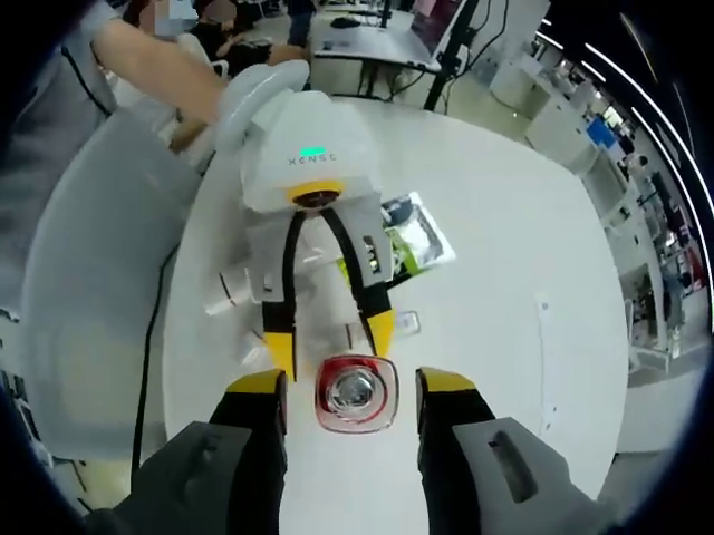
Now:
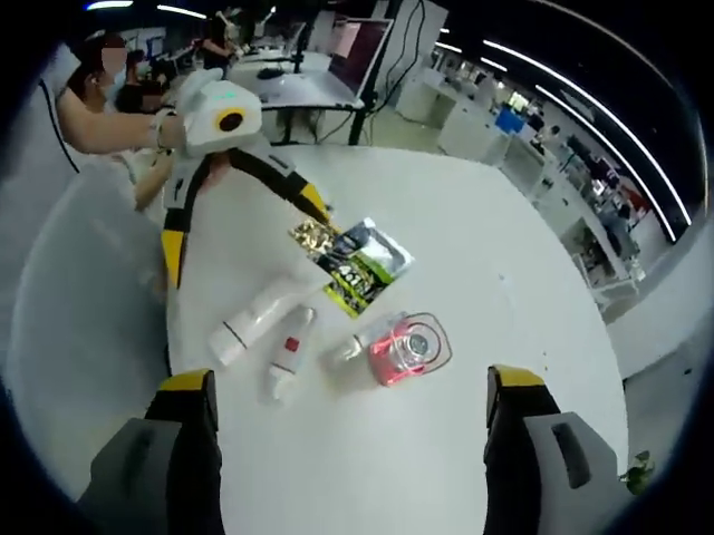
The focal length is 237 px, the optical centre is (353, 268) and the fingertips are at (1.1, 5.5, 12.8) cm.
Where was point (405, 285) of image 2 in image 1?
[432, 281]
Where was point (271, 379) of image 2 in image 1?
[245, 345]
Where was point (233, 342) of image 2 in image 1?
[222, 297]
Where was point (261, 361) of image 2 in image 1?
[240, 324]
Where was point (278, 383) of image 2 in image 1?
[250, 352]
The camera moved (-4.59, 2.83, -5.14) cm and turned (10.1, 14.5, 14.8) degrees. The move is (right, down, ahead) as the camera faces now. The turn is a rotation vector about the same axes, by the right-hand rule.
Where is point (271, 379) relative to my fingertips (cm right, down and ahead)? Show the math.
Same point in image 1: (245, 345)
Lens distortion: large, but it mostly cancels out here
Without the rotation = (245, 345) rotated by (-10.1, -14.5, -14.8) degrees = (184, 454)
Disparity in x = 184 - 271 = -87 px
Pixels from centre = 184 - 353 = -169 px
Depth = (focal length * move right - pixels from centre * move ahead) / disparity = (237 * (-4.59) - (-169) * (-5.14)) / (-87) = (-1087.83 - 868.66) / (-87) = -1956.49 / (-87) = 22.5 cm
Right of the camera: about -8.8 cm
Down from the camera: about 12.0 cm
From the fingertips = (right, down, depth) - fingertips = (-8.8, 12.0, 22.5) - (1.1, 5.5, 12.8) = (-9.9, 6.5, 9.7) cm
If I closed now, would that point be between the fingertips? no
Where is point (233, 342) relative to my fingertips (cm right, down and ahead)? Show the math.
Same point in image 1: (222, 297)
Lens distortion: large, but it mostly cancels out here
Without the rotation = (222, 297) rotated by (-10.1, -14.5, -14.8) degrees = (140, 403)
Disparity in x = 140 - 233 = -93 px
Pixels from centre = 140 - 353 = -213 px
Depth = (focal length * move right - pixels from centre * move ahead) / disparity = (237 * (-4.59) - (-213) * (-5.14)) / (-93) = (-1087.83 - 1094.82) / (-93) = -2182.65 / (-93) = 23.5 cm
Right of the camera: about -13.6 cm
Down from the camera: about 8.4 cm
From the fingertips = (right, down, depth) - fingertips = (-13.6, 8.4, 23.5) - (1.1, 5.5, 12.8) = (-14.7, 2.9, 10.7) cm
If I closed now, would that point be between the fingertips? no
